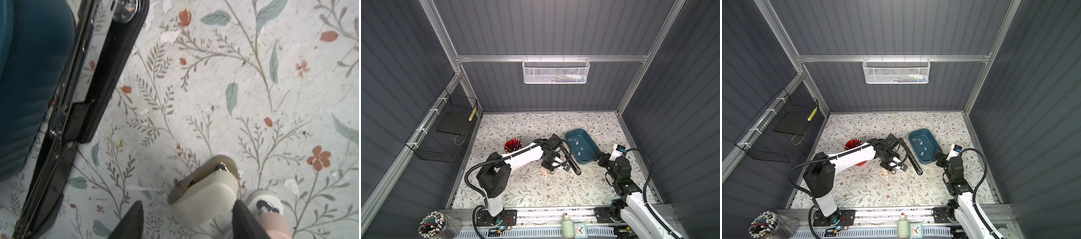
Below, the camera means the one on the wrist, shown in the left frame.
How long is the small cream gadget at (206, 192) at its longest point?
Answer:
around 6.2 cm
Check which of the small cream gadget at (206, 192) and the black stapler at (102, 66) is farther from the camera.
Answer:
the black stapler
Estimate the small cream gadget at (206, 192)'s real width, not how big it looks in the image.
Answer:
around 4.4 cm
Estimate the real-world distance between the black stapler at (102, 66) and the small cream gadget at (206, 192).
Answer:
around 13.1 cm
